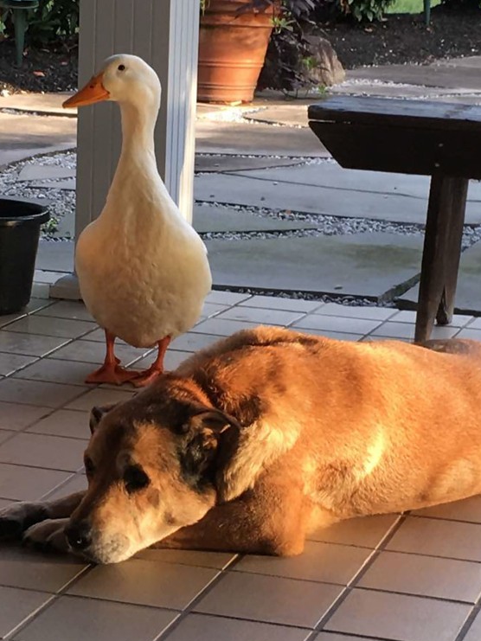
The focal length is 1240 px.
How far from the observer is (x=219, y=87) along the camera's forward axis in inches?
451

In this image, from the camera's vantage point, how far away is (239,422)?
2.86m

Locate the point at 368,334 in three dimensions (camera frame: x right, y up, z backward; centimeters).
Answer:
(51, -5, -487)

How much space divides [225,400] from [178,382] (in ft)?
0.41

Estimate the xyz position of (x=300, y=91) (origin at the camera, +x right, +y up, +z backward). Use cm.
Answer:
(62, 237, -1277)

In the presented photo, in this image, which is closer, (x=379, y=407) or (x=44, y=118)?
(x=379, y=407)

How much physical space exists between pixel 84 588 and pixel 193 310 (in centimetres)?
167

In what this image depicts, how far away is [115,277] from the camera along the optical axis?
4.16 m

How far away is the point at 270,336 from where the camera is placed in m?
3.21

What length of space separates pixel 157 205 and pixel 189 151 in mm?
1222

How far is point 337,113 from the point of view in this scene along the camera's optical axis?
14.7 ft

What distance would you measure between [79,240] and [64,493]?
4.31 feet

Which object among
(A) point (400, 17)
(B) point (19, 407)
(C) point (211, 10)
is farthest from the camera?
(A) point (400, 17)

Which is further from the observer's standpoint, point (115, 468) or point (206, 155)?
point (206, 155)

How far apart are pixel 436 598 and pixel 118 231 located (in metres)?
1.87

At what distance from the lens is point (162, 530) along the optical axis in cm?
285

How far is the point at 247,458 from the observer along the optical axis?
9.28ft

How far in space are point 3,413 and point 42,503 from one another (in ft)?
2.95

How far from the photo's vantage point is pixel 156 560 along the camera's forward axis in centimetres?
289

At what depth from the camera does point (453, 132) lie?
4369 mm

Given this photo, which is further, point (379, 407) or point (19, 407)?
point (19, 407)

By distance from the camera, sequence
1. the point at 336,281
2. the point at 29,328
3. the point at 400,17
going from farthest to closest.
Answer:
the point at 400,17
the point at 336,281
the point at 29,328

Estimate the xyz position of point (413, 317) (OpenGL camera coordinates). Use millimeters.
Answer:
(721, 11, -5146)
